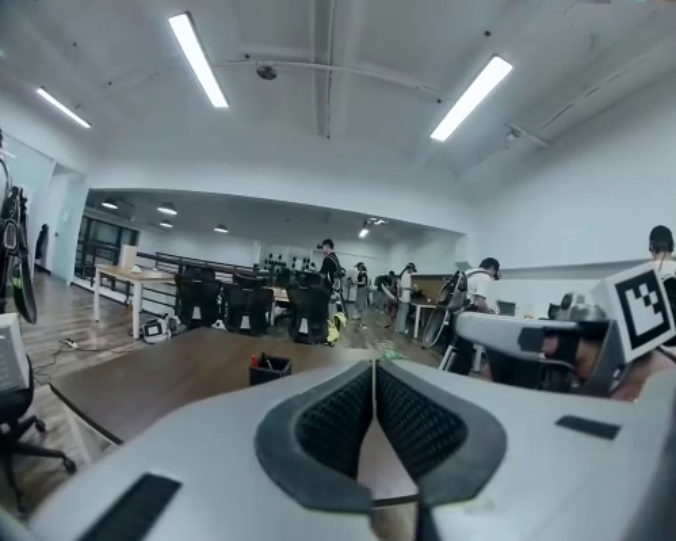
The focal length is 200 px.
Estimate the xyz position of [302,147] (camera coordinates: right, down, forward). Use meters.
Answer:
(-0.644, -2.060, 3.121)

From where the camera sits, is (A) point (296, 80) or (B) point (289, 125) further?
(B) point (289, 125)

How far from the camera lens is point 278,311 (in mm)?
4752

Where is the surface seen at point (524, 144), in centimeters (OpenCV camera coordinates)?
(258.2, -177.7, 184.2)

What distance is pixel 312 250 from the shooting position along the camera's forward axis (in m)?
5.207

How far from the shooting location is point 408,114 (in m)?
2.284

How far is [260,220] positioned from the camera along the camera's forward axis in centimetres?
498.5

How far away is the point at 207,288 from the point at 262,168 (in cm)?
210.4

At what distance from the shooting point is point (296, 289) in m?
2.188

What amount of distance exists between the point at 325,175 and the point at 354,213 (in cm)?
77.7

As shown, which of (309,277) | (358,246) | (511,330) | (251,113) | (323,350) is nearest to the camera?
(511,330)

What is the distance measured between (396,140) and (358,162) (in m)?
0.741

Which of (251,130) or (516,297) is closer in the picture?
(516,297)

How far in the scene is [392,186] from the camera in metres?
3.136

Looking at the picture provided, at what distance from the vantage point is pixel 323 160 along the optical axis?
313.0cm

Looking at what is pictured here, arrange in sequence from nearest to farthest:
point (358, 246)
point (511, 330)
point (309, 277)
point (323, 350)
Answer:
point (511, 330), point (323, 350), point (309, 277), point (358, 246)

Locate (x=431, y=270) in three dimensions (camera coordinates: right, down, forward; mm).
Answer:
(2200, 19, 4505)

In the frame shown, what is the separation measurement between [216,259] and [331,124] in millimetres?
4376

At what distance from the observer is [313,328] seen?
88.02 inches

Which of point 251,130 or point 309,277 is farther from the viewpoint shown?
point 251,130

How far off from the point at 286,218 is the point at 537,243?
5079mm

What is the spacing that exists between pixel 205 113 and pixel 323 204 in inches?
110.86

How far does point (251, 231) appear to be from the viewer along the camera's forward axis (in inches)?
195.34
